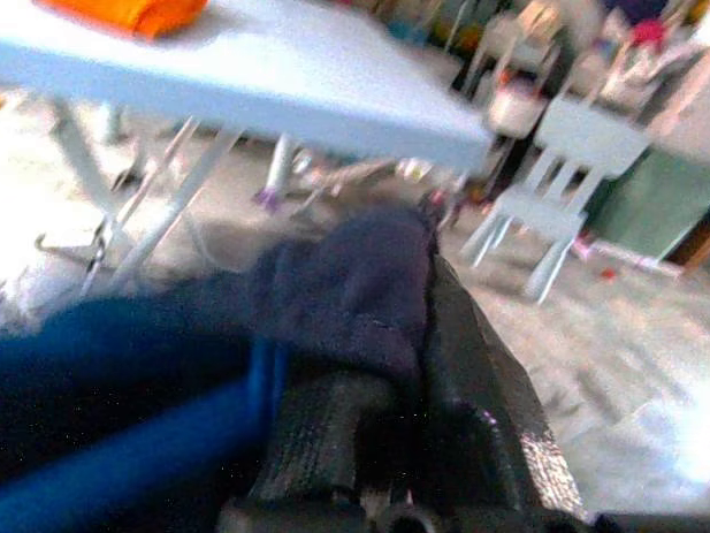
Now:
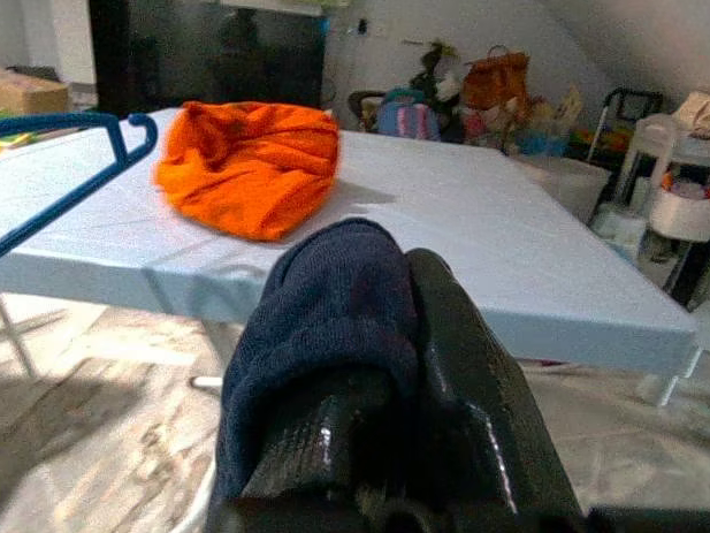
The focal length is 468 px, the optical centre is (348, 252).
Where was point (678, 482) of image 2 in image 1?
hidden
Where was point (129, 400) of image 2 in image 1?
out of view
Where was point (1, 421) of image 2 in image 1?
out of view
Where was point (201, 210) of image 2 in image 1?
out of view
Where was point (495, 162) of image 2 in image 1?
[359, 25]
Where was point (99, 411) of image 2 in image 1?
out of view
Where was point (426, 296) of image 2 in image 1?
on the gripper
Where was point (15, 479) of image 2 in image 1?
out of view
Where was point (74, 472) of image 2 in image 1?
out of view
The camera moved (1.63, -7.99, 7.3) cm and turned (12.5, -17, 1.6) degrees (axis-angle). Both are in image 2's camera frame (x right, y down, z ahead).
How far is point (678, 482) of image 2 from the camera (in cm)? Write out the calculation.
In image 1: hidden, so can't triangulate
Depth by eye ≈ 116.5 cm
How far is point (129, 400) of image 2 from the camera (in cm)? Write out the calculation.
In image 1: out of view, so can't triangulate
Depth by eye ≈ 119.6 cm
